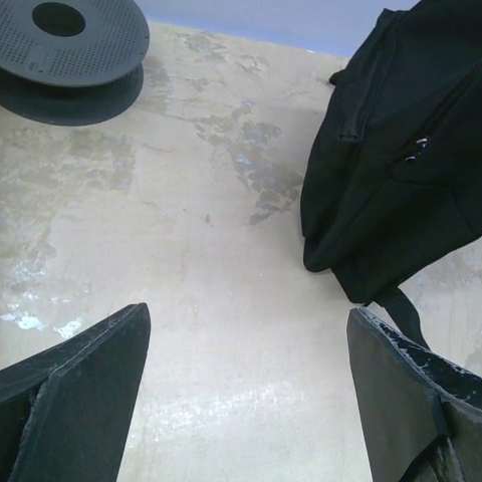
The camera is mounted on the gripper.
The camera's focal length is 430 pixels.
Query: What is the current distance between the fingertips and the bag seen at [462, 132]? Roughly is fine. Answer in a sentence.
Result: Measured from the fingertips, the bag seen at [462, 132] is 26 cm away.
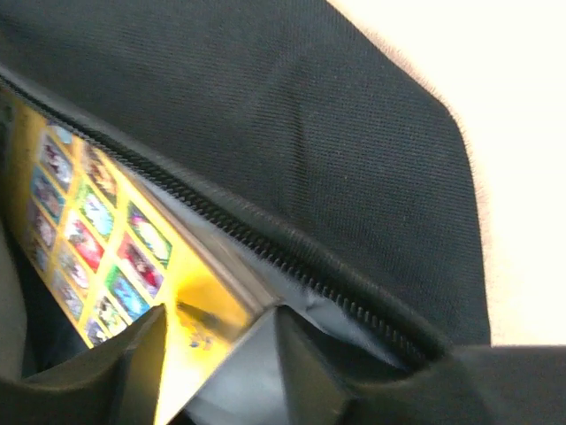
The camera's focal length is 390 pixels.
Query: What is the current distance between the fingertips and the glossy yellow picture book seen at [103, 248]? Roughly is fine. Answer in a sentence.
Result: Measured from the fingertips, the glossy yellow picture book seen at [103, 248] is 6 cm away.
